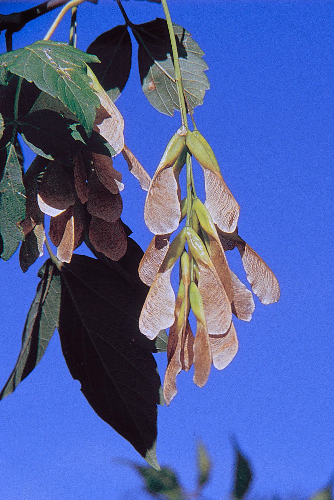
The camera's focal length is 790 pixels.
Please tell me how long the cluster of samaras near (197, 265) is. Answer in a sentence.
Judging from the image, the cluster of samaras near (197, 265) is about 72mm long.

Please tell me how long the green seed pod near (207, 148) is. Answer in a sentence.
Judging from the image, the green seed pod near (207, 148) is about 14mm long.

Please tell me how long the green leaf near (110, 350) is. Answer in a sentence.
Judging from the image, the green leaf near (110, 350) is about 81mm long.

Which would the camera see as farther away: the green leaf near (110, 350) or the green seed pod near (207, 148)? Answer in a sentence.
Of the two, the green leaf near (110, 350) and the green seed pod near (207, 148), the farther is the green leaf.

checking depth order, the leaf stem near (73, 27) or the cluster of samaras near (197, 265) nearer the camera? Answer in a sentence.
The nearer to the camera, of the leaf stem near (73, 27) and the cluster of samaras near (197, 265), is the cluster of samaras.

